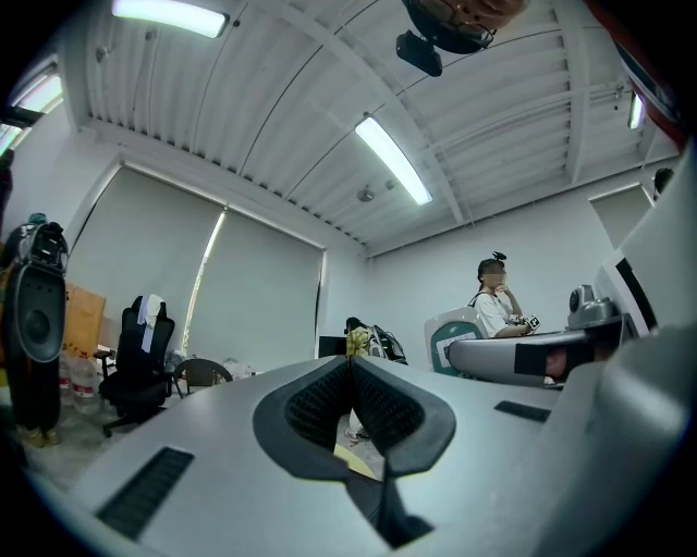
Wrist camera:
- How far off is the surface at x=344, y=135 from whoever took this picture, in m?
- ~1.53 m
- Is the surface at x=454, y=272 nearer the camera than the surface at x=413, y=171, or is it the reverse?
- The surface at x=413, y=171
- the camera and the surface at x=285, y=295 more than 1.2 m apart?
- Yes
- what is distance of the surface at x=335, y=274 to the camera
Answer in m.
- ~3.20 m
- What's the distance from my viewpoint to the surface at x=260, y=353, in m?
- ~2.12 m
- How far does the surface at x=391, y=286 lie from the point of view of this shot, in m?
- ~3.41 m
